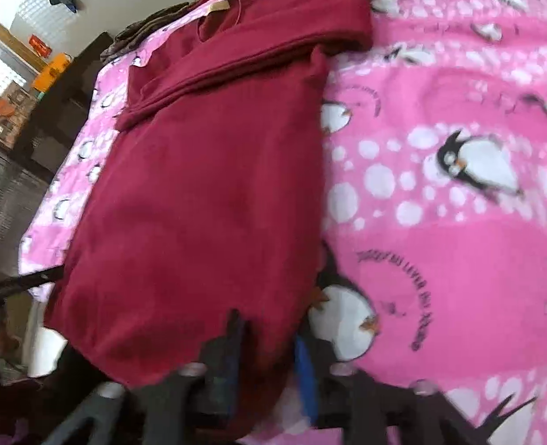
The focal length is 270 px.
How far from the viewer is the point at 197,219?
0.18 metres

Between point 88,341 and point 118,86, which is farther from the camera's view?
point 118,86

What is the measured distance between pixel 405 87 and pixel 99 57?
1.99 m

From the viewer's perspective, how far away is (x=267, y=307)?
0.12m

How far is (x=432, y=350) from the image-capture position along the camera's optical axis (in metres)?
0.09

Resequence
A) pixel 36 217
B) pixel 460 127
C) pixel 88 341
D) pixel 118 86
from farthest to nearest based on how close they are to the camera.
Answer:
pixel 118 86, pixel 36 217, pixel 88 341, pixel 460 127

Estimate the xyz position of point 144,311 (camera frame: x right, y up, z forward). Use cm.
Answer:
(-8.3, -5.6, 15.3)

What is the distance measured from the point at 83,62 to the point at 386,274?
199.0cm

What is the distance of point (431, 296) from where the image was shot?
0.330 ft

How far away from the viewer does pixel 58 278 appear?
9.66 inches

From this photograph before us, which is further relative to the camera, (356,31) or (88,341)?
(356,31)

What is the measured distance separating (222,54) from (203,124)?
0.12m

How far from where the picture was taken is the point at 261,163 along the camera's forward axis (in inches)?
7.02

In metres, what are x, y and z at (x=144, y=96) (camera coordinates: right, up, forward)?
(-0.199, 0.202, 0.359)

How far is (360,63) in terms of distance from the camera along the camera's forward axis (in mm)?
205

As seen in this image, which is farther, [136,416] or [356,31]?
[356,31]

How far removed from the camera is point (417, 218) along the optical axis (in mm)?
120

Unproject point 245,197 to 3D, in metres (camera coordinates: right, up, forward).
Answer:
(-0.018, 0.016, 0.174)

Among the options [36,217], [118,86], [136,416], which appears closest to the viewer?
[136,416]

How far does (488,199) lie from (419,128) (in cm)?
6.1

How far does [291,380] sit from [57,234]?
0.45m

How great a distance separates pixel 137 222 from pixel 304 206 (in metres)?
0.14

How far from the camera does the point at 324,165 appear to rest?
16.3cm
